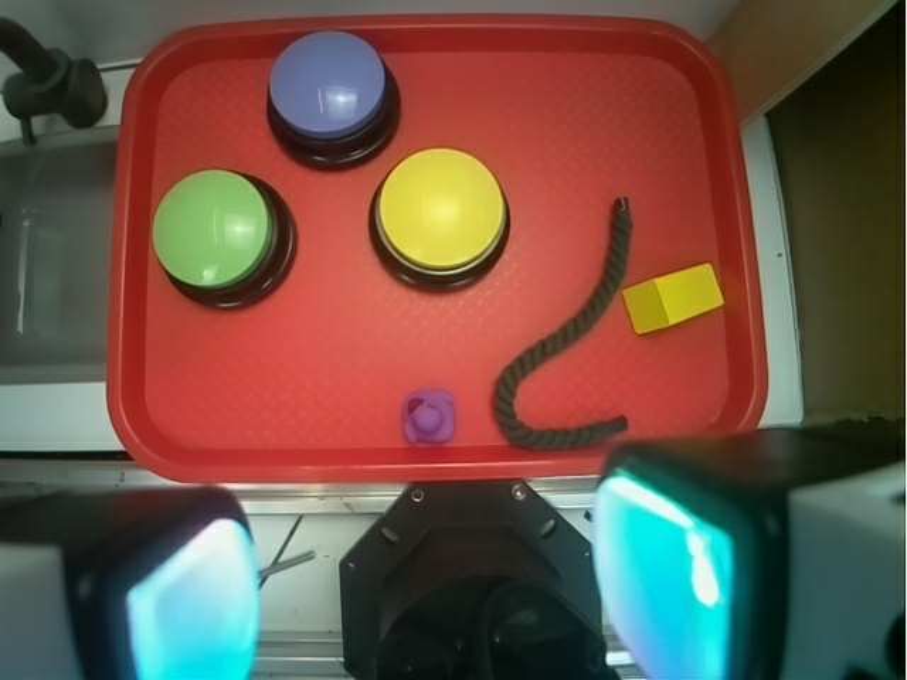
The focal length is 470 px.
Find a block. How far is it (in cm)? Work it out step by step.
Position in the image: (672, 299)
Opposite edges: (629, 313), (719, 283)
Size in the image = √((719 − 629)² + (313 − 283)²) = 95 px
Physical size ≈ 6.5 cm
Depth = focal length × physical size / size in the image = 470 × 6.5 / 95 = 32.2 cm
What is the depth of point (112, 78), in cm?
32.1
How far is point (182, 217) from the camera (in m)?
0.270
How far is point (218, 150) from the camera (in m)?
0.311
